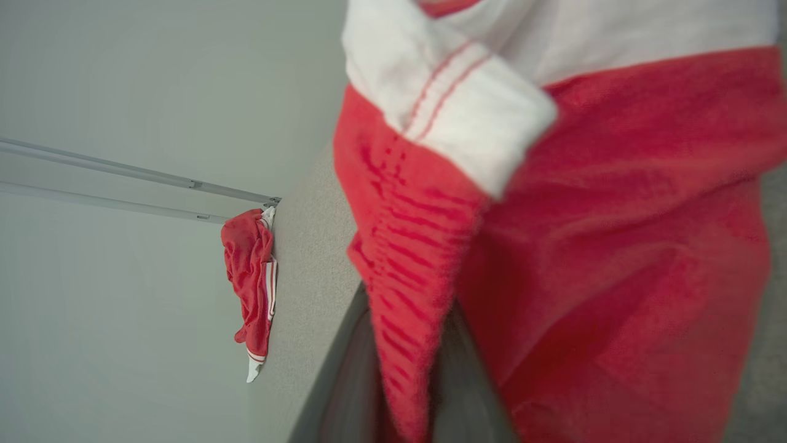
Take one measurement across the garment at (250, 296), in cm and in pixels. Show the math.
Physical size ~ 30.0 cm
Opposite edges: (247, 211), (254, 378)
Size in pixels = sqrt((254 - 247)**2 + (378 - 211)**2) = 167 px
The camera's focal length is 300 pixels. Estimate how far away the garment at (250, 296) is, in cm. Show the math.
Depth = focal length * physical size / size in pixels = 300 * 30.0 / 167 = 53.9 cm
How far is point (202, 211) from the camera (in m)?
1.007
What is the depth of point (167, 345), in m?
0.822
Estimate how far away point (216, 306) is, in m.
0.927
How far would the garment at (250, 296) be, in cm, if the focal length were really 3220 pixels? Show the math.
Depth = focal length * physical size / size in pixels = 3220 * 30.0 / 167 = 578.4 cm
